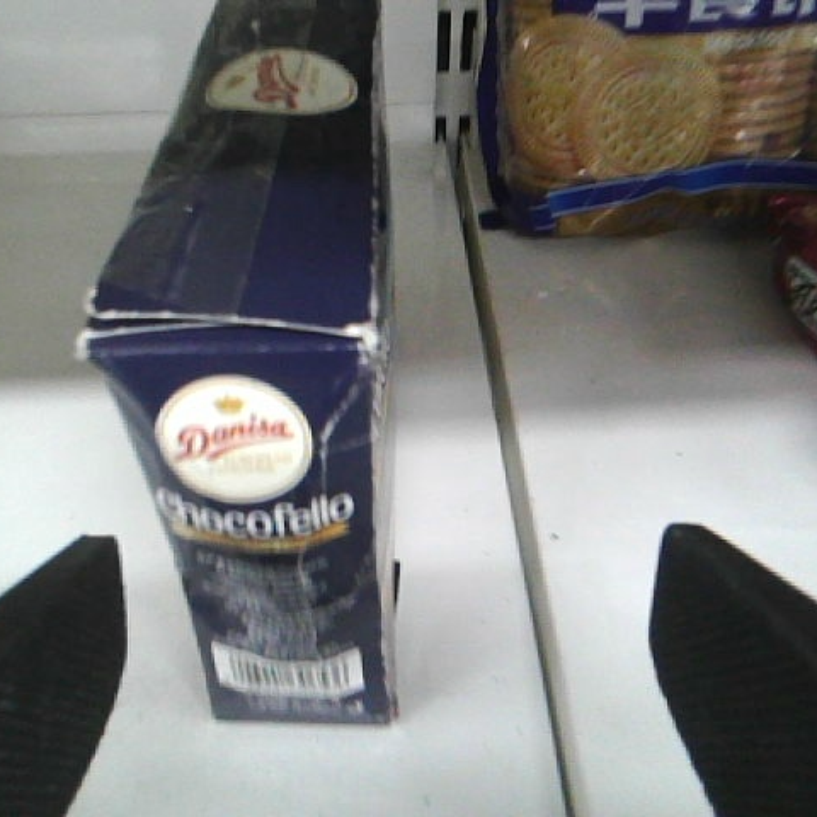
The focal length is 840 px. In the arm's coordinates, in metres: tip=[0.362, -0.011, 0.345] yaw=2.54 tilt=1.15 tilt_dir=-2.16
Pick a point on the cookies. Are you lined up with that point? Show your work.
Cookies: at (269, 513)
Going straight down, the gripper lands at: (395, 815)
Error right in the image ≈ -0.020 m
Error up in the image ≈ 0.022 m
Image right, in the arm's axes = (cos(yaw), sin(yaw)) = (cos(2.54), sin(2.54)) = (-0.824, 0.566)
Image up, in the arm's axes = (-sin(yaw), cos(yaw)) = (-0.566, -0.824)
Move = error right * image right + error up * image up = -0.020 * (-0.824, 0.566) + 0.022 * (-0.566, -0.824) = (0.004, -0.029) m
New position = tip + move = (0.362, -0.011) + (0.004, -0.029) = (0.366, -0.040) m
Length of the move = sqrt(0.004^2 + (-0.029)^2) = 0.029 m
Lined up (within 0.02 m)? 0.029 >= 0.02, so no
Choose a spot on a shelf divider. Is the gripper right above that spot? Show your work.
Shelf divider: at (513, 462)
Going straight down, the gripper lands at: (395, 815)
Error right in the image ≈ 0.038 m
Error up in the image ≈ 0.104 m
Image right, in the arm's axes = (cos(yaw), sin(yaw)) = (cos(2.54), sin(2.54)) = (-0.824, 0.566)
Image up, in the arm's axes = (-sin(yaw), cos(yaw)) = (-0.566, -0.824)
Move = error right * image right + error up * image up = 0.038 * (-0.824, 0.566) + 0.104 * (-0.566, -0.824) = (-0.090, -0.064) m
New position = tip + move = (0.362, -0.011) + (-0.090, -0.064) = (0.272, -0.075) m
Length of the move = sqrt((-0.090)^2 + (-0.064)^2) = 0.110 m
Lined up (within 0.02 m)? 0.110 >= 0.02, so no
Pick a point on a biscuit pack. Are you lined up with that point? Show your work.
Biscuit pack: at (659, 102)
Going straight down, the gripper lands at: (395, 815)
Error right in the image ≈ 0.097 m
Error up in the image ≈ 0.222 m
Image right, in the arm's axes = (cos(yaw), sin(yaw)) = (cos(2.54), sin(2.54)) = (-0.824, 0.566)
Image up, in the arm's axes = (-sin(yaw), cos(yaw)) = (-0.566, -0.824)
Move = error right * image right + error up * image up = 0.097 * (-0.824, 0.566) + 0.222 * (-0.566, -0.824) = (-0.206, -0.128) m
New position = tip + move = (0.362, -0.011) + (-0.206, -0.128) = (0.156, -0.139) m
Length of the move = sqrt((-0.206)^2 + (-0.128)^2) = 0.243 m
Lined up (within 0.02 m)? 0.243 >= 0.02, so no
